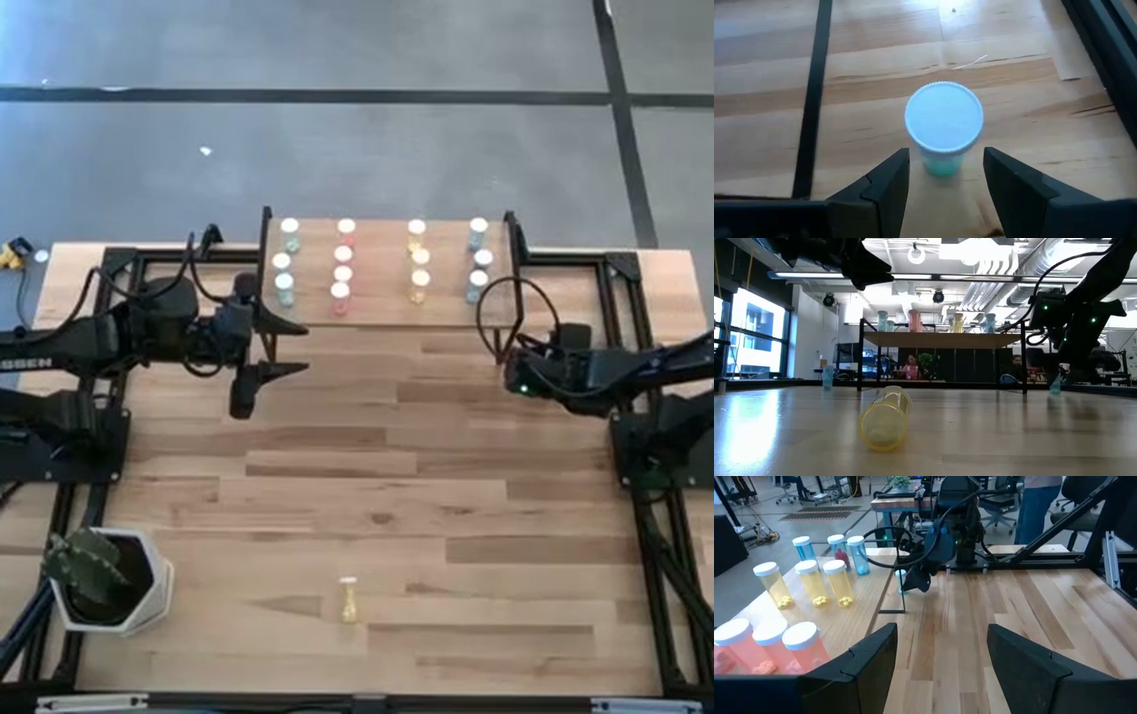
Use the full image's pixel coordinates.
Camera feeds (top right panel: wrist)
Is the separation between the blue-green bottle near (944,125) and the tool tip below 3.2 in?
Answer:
yes
